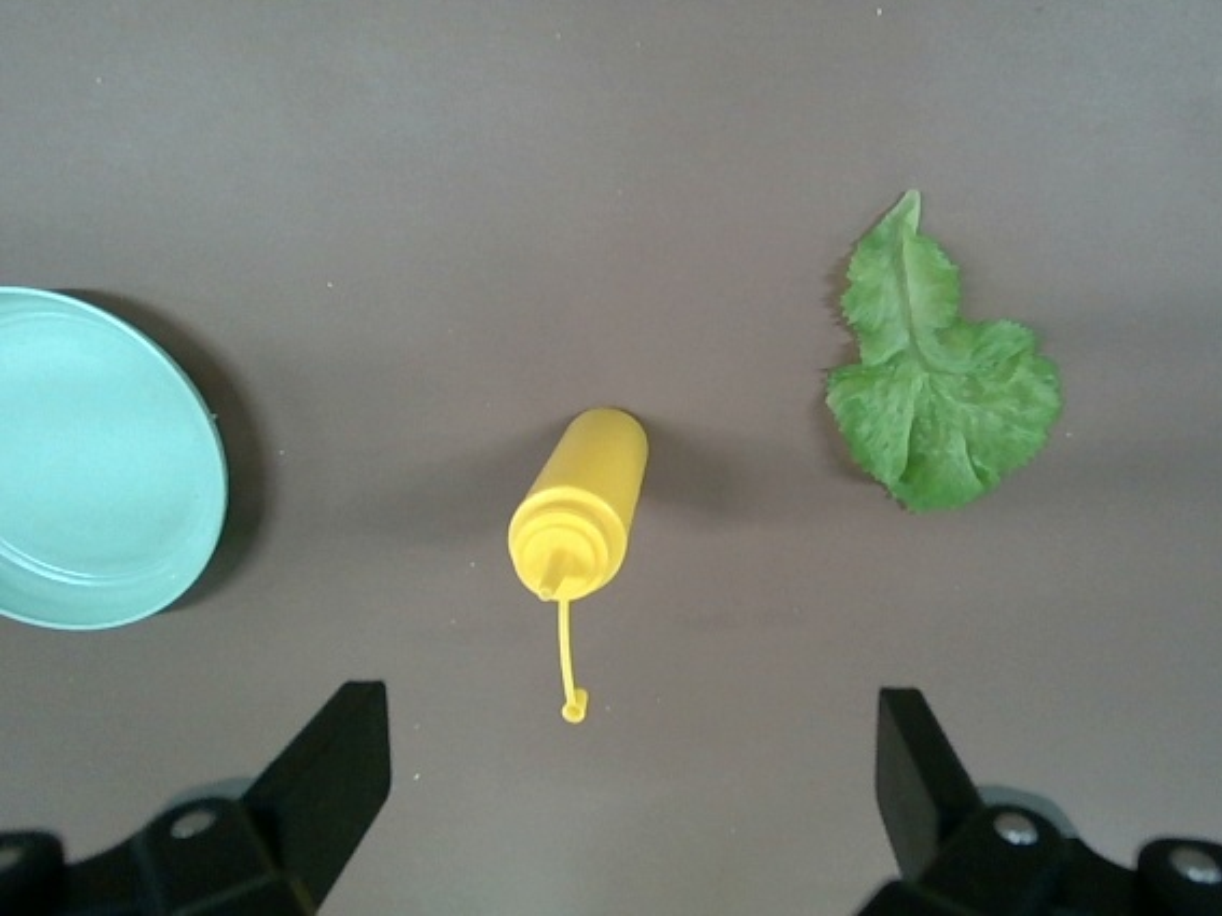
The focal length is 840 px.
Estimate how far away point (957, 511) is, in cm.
47.8
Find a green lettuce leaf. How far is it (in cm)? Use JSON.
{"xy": [945, 404], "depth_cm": 45.0}
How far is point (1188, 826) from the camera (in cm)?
53.2
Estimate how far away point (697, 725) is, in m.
0.519
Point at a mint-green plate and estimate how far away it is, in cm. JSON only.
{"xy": [113, 458], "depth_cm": 47.3}
